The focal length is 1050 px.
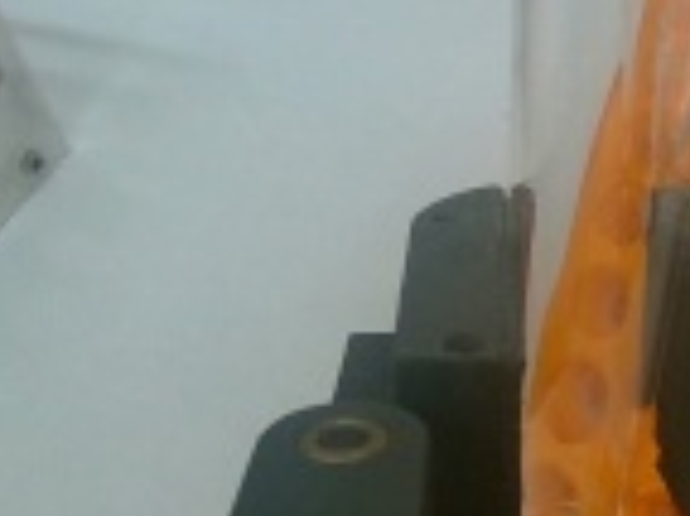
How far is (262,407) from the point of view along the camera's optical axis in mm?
251

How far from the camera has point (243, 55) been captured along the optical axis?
1.146ft

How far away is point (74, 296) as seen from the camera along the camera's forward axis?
11.42 inches

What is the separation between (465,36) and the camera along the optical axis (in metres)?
0.332

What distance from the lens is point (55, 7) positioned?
1.281 ft

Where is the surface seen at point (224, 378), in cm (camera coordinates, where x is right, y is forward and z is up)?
(-2.8, 26.0, -2.9)

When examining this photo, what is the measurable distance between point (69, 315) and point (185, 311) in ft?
0.103

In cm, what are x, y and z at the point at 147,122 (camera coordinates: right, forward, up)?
(-5.8, 33.6, 4.1)

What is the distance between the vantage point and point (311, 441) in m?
0.074

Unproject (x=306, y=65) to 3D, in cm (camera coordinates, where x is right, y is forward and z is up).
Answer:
(-1.0, 33.9, 6.1)

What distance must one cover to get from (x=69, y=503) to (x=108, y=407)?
26mm

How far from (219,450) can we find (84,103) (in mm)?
148

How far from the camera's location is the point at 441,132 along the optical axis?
0.997 ft

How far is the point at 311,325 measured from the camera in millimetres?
265

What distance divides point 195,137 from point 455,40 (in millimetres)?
86

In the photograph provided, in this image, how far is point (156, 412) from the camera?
258 millimetres
